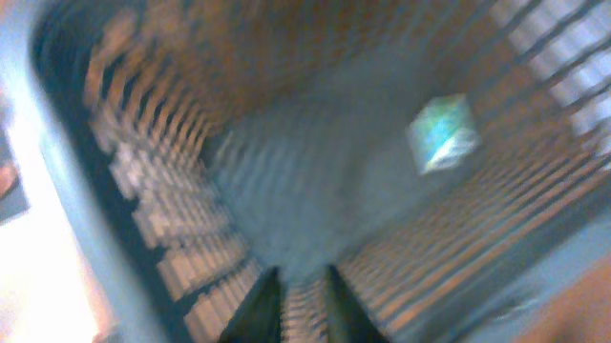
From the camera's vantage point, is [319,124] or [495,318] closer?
[495,318]

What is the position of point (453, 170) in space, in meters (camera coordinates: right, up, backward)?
(0.197, 0.003, -0.413)

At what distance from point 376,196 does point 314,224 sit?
8.9 centimetres

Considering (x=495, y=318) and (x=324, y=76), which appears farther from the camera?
(x=324, y=76)

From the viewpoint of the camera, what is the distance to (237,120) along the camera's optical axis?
0.402m

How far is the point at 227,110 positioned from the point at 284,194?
0.125 metres

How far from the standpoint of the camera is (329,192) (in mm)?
402

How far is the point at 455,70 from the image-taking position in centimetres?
44.1

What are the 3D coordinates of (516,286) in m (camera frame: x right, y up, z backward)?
(0.104, -0.056, -0.151)

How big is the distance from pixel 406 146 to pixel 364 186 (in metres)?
0.081

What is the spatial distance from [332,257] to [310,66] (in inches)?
9.40

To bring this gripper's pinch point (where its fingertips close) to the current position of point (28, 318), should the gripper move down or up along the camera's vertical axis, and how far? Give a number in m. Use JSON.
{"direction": "down", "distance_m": 0.141}

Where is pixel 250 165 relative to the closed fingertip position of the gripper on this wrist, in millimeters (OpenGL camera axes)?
(-71, 42, -306)

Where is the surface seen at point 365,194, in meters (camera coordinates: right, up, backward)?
(0.077, -0.030, -0.404)

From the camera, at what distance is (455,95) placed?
0.437m

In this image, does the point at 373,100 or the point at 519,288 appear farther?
the point at 373,100

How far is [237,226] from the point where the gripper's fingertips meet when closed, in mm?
303

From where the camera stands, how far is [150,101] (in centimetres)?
26.6

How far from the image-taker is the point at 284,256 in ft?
1.248

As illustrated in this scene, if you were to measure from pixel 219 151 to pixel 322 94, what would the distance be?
0.156 metres

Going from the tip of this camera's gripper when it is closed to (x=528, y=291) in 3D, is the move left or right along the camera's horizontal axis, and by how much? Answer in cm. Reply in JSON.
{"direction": "right", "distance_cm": 11.0}

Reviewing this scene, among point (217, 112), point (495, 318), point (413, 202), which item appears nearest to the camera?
point (495, 318)

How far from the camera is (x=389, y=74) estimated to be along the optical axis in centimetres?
43.8

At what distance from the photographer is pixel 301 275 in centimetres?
37.1

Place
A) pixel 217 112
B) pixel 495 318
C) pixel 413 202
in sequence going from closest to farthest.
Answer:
1. pixel 495 318
2. pixel 217 112
3. pixel 413 202

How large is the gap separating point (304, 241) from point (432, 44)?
0.327 m

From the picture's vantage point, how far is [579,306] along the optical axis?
1.379 feet
